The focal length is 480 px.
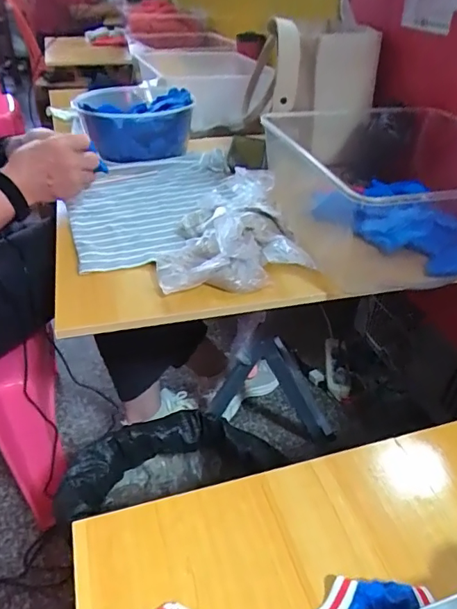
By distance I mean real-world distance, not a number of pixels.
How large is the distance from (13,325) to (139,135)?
462 mm

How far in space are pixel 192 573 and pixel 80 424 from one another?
32.29 inches

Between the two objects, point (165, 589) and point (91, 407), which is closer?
point (165, 589)

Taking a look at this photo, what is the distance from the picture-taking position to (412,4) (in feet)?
3.51

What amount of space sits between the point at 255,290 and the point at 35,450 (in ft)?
1.67

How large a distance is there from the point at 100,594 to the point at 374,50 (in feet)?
3.88

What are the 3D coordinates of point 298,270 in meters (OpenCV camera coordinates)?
(0.093, -0.045, 0.636)

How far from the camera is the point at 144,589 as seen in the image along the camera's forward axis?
1.169ft

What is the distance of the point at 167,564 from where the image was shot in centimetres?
36.9

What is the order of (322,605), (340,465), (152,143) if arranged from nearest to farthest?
(322,605) → (340,465) → (152,143)

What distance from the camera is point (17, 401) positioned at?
0.79m

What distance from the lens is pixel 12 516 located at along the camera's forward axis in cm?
91.9

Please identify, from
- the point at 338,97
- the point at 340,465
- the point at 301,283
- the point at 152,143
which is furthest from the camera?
the point at 338,97

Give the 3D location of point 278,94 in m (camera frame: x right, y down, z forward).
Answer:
(0.110, -0.467, 1.075)

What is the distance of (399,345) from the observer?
1334mm

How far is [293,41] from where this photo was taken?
1.07m

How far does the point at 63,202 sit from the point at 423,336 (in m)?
0.97

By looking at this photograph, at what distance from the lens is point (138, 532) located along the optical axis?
1.275ft

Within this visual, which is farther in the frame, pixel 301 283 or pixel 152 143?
pixel 152 143

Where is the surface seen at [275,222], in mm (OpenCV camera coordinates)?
(69, -120, 708)

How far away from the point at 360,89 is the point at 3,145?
75.7 centimetres

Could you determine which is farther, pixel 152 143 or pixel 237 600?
pixel 152 143

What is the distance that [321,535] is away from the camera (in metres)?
0.39
